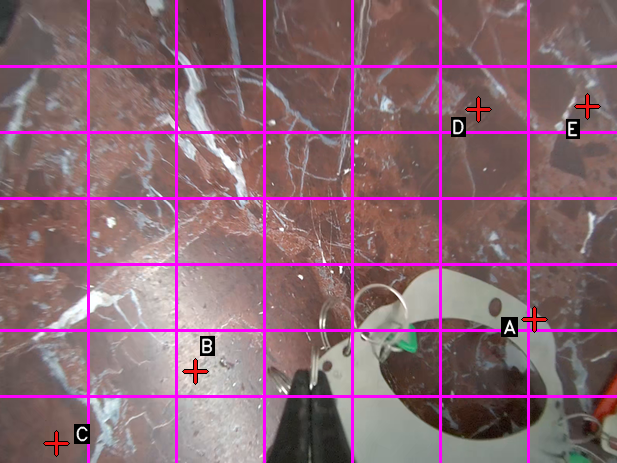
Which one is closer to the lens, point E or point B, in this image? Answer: Point B.
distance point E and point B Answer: 12.2 inches.
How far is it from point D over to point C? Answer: 12.9 inches.
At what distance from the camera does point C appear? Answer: 5.8 inches.
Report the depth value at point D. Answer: 7.2 inches.
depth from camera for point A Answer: 6.5 inches.
